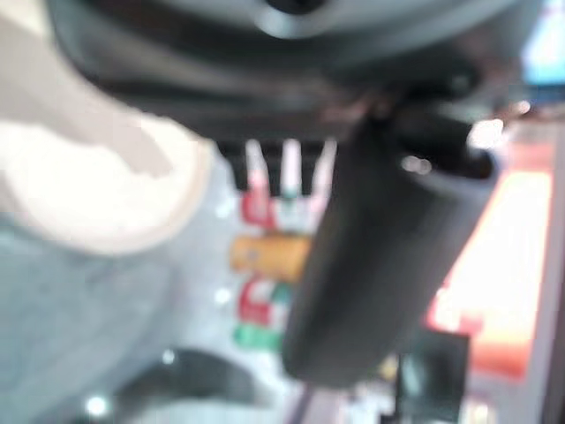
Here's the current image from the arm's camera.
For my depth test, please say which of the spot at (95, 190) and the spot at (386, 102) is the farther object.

spot at (95, 190)

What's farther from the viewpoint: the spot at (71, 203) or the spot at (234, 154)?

spot at (71, 203)

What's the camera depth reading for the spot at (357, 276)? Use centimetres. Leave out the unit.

6.2

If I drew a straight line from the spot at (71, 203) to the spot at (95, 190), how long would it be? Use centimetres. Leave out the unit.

1.9

